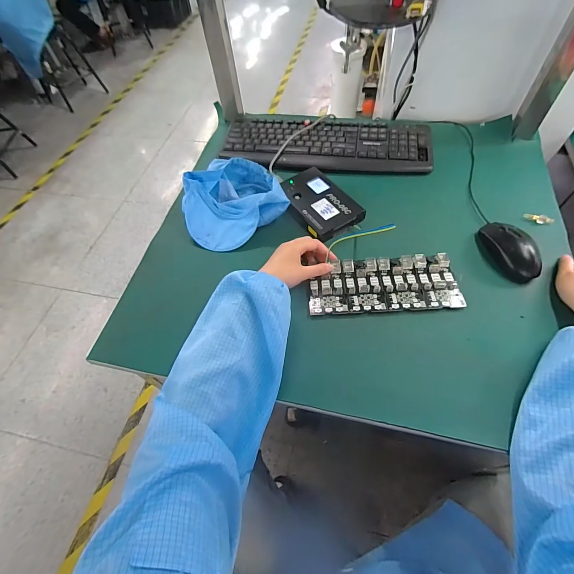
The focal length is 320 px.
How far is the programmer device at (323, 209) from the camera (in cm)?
59.0
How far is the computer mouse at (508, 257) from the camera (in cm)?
50.5
